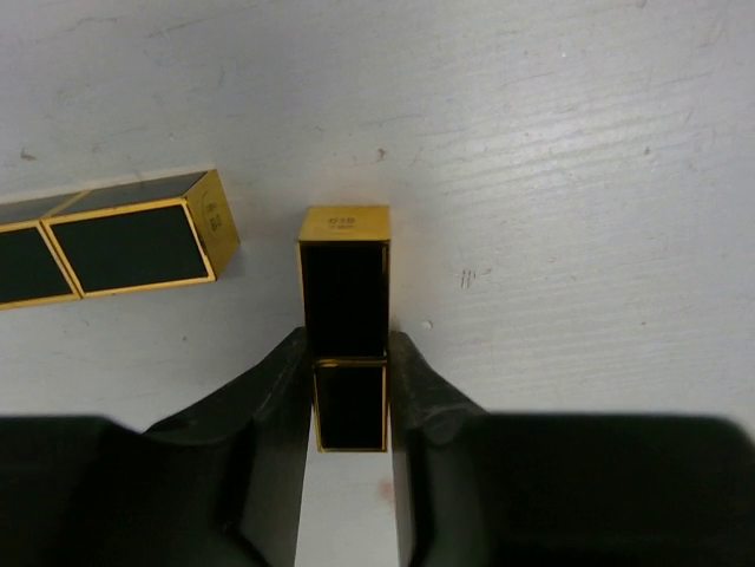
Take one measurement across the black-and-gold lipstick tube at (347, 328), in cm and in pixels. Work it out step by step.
Physical span ≈ 2.2 cm
Edge pixels: (306, 328), (388, 328)
Span in pixels = 388 - 306 = 82 px
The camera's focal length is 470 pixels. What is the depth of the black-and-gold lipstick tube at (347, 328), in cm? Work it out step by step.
Distance from the camera = focal length * physical span / span in pixels = 470 * 2.2 / 82 = 12.6 cm
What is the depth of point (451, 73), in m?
0.111
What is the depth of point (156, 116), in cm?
11.7
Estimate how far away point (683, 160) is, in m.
0.120
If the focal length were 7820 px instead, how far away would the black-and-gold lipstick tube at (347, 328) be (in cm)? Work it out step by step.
Distance from the camera = focal length * physical span / span in pixels = 7820 * 2.2 / 82 = 209.8 cm
